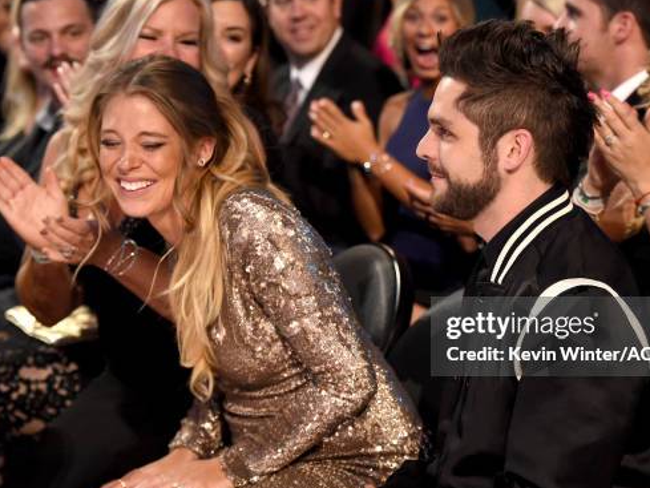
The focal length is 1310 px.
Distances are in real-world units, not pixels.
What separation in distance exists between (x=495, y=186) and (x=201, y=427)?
113 centimetres

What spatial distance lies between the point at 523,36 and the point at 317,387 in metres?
0.92

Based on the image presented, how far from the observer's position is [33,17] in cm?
519

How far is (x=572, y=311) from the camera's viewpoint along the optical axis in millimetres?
2225

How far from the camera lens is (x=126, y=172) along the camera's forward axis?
312 centimetres

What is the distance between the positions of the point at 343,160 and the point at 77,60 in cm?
116

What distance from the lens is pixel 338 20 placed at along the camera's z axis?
17.9 feet

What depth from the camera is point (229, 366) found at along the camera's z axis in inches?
118

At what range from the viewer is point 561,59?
247 cm

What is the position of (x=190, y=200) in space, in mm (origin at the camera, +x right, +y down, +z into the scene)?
(-317, -104, 3108)

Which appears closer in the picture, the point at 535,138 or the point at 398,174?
the point at 535,138

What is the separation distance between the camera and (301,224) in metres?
2.97

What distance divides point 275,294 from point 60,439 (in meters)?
0.99

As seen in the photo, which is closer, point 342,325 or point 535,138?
point 535,138

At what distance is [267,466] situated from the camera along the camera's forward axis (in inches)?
114

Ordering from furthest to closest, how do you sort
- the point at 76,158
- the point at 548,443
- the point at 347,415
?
the point at 76,158
the point at 347,415
the point at 548,443

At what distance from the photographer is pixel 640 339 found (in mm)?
2186

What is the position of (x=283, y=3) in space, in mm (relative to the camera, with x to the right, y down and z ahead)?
(-169, -987, 5389)

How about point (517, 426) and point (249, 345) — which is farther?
point (249, 345)

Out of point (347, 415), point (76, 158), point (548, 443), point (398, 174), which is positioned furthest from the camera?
point (398, 174)

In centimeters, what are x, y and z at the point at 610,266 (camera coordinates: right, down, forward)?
(51, 4, 235)

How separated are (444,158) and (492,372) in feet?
1.44

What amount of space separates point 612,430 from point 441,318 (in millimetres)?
1041
